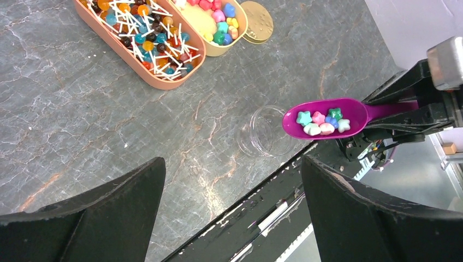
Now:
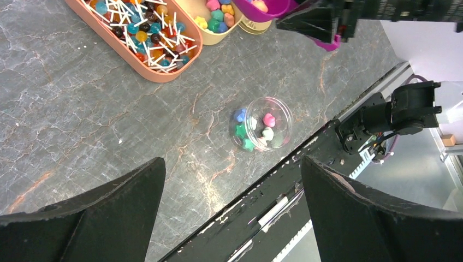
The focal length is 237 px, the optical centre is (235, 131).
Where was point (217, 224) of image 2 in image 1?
[217, 227]
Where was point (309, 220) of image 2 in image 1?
[308, 225]
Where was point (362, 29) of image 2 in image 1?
[361, 39]
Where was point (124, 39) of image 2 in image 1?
[131, 48]
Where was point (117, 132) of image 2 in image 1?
[123, 137]
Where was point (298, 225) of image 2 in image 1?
[298, 230]
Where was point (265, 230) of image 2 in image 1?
[264, 234]
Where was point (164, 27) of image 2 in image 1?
[170, 37]
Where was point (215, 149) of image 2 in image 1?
[217, 154]
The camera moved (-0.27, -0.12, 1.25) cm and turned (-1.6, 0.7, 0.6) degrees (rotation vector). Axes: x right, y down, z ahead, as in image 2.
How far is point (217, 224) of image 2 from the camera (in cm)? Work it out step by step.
Same point in image 1: (217, 227)
Lens distortion: small
Without the rotation = (217, 227) rotated by (1.6, -0.7, -0.6) degrees = (215, 220)
Parallax in y = 220 - 224 = -4 px, too small to triangulate
Estimated depth ≈ 35.0 cm
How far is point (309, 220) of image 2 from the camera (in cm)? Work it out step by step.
Same point in image 1: (308, 225)
Lens distortion: small
Without the rotation = (308, 225) rotated by (1.6, -0.7, -0.6) degrees = (305, 216)
Parallax in x = 305 - 309 = -4 px, too small to triangulate
Estimated depth ≈ 42.9 cm
